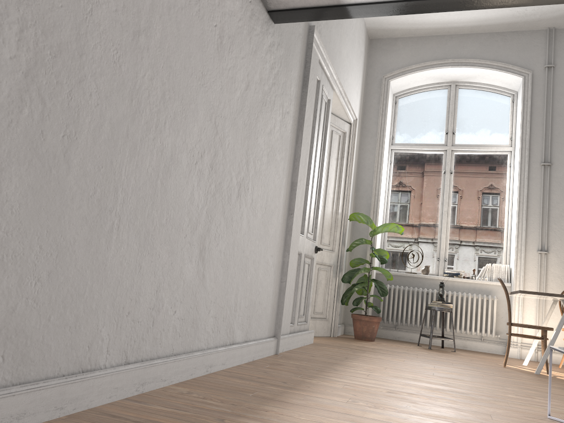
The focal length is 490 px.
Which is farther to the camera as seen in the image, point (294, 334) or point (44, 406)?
point (294, 334)

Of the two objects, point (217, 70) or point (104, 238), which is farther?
point (217, 70)

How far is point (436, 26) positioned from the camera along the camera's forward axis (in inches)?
273

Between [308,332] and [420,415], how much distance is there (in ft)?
8.45

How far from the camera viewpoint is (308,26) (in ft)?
14.5

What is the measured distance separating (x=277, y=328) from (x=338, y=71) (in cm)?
312

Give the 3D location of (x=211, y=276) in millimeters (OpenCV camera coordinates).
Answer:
(-416, 358, 2893)

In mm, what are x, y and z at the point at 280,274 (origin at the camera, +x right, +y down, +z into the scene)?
(-16, 493, 4091)

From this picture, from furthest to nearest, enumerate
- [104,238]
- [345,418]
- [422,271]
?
[422,271] > [345,418] > [104,238]

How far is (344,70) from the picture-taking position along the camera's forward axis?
234 inches

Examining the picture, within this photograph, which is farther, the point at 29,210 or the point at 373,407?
the point at 373,407

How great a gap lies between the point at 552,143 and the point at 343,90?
2.96 metres

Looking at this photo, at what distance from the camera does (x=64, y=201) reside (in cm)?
175

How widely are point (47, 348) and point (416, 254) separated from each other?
6.17 m

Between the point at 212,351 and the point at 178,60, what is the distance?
1.65m

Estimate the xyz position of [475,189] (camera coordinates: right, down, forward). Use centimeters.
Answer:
(282, -39, 711)

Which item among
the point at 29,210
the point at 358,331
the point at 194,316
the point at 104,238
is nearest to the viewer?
the point at 29,210

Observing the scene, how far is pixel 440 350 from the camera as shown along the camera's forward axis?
610 cm

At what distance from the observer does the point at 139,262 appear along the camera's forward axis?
2199mm

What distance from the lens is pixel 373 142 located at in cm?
718

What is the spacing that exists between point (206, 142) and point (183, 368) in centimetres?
123

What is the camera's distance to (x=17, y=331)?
5.21ft

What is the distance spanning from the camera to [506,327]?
6.46 meters
